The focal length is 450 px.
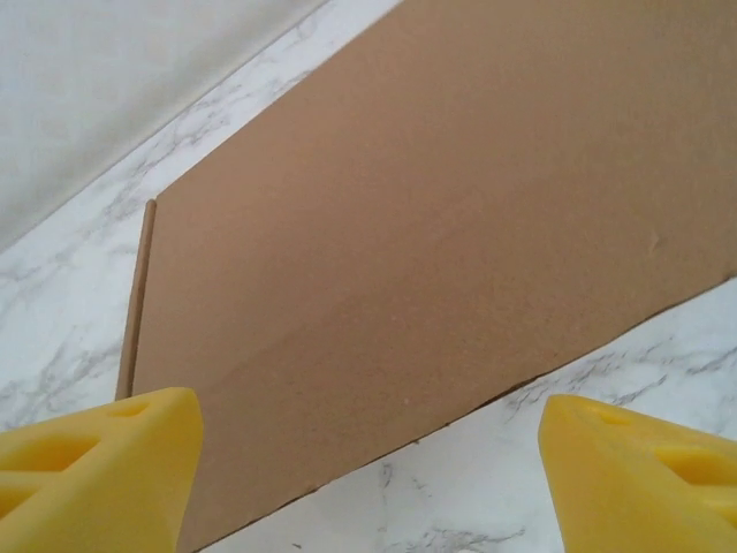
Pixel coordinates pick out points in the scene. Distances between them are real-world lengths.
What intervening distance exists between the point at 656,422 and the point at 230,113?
0.471 m

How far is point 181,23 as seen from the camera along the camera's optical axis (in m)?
0.461

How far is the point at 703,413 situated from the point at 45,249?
56.2cm

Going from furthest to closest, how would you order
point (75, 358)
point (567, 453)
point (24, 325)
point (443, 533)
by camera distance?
1. point (24, 325)
2. point (75, 358)
3. point (443, 533)
4. point (567, 453)

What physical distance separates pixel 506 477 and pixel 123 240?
38.5 cm

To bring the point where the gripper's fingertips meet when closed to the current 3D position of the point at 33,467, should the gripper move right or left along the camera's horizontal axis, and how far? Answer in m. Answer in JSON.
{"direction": "left", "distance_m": 0.052}

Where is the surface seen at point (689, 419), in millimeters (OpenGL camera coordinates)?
(166, -75, -230)

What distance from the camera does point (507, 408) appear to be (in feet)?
0.851

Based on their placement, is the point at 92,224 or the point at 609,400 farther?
the point at 92,224

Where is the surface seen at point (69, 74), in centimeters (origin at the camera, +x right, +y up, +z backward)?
(-28.9, 19.4, -43.3)

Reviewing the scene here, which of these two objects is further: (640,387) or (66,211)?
(66,211)

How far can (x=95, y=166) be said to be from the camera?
49.6 centimetres

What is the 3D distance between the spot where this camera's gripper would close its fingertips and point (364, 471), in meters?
0.193

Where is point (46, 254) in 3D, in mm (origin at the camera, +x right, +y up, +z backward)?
(-326, 21, -454)

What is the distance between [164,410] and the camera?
0.080 metres

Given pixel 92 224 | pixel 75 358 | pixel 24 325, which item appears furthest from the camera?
pixel 92 224

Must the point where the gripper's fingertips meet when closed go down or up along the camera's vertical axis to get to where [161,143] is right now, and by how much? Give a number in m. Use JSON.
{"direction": "up", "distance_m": 0.169}

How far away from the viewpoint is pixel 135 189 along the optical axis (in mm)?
456

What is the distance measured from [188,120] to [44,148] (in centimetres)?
14.9

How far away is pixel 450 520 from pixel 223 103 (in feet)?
1.436

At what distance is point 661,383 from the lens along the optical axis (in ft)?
0.791

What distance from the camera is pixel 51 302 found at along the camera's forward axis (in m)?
0.419

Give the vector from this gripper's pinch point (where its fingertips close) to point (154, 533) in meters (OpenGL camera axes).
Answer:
(-0.038, -0.015, 0.018)

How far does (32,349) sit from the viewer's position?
1.312ft

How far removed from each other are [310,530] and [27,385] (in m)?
0.291

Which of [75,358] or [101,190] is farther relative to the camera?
[101,190]

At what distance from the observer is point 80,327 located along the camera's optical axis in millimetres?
393
